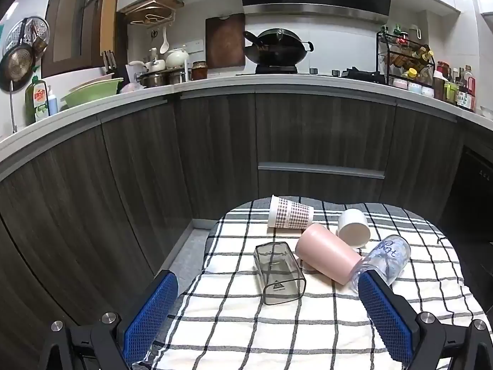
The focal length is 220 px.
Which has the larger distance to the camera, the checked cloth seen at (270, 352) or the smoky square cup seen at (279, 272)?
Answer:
smoky square cup
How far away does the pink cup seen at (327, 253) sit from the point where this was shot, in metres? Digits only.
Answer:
0.35
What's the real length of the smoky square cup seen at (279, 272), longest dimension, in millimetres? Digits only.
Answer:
105
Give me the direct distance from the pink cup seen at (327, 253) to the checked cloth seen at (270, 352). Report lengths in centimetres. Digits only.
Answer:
18
